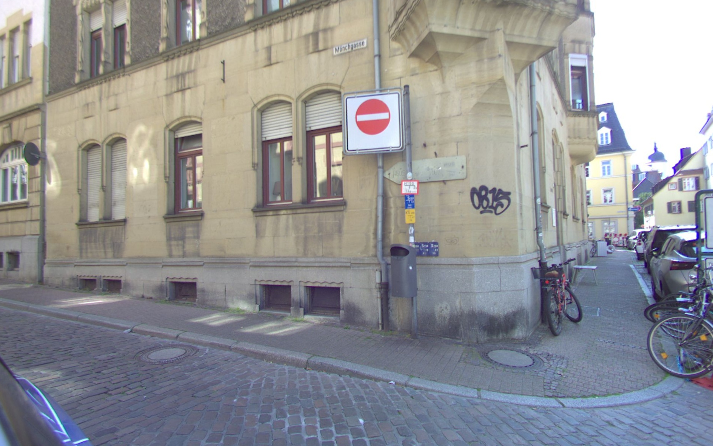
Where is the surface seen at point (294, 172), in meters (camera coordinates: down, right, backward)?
(-1.05, -1.33, -8.02)

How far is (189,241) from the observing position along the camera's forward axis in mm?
7526

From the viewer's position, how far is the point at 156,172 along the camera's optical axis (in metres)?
8.04

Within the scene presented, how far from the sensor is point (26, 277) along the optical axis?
10.2 metres

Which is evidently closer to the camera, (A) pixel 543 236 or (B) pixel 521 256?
(B) pixel 521 256

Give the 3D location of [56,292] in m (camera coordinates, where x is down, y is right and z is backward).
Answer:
(1.61, -7.19, -8.87)

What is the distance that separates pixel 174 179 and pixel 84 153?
3.39 metres

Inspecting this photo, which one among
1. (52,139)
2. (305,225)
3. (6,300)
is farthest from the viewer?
(52,139)

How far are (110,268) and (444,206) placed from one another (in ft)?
25.5

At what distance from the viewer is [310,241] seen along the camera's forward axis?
6.32m

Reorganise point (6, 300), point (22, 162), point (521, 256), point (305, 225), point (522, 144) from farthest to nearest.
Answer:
point (22, 162), point (6, 300), point (305, 225), point (522, 144), point (521, 256)

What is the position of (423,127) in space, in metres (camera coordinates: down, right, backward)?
(-1.35, 0.98, -5.50)

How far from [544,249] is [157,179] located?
7844 millimetres

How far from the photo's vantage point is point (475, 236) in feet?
17.1

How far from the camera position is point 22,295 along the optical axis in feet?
27.4

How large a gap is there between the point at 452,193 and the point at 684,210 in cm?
6103

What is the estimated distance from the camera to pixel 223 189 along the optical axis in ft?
23.6

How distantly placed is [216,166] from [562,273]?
628cm

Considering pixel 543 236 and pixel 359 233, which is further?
pixel 543 236

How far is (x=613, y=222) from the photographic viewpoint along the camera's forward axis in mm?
39360

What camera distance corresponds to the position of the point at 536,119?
6.52m

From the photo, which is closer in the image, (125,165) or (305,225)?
(305,225)

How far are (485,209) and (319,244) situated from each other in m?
2.64
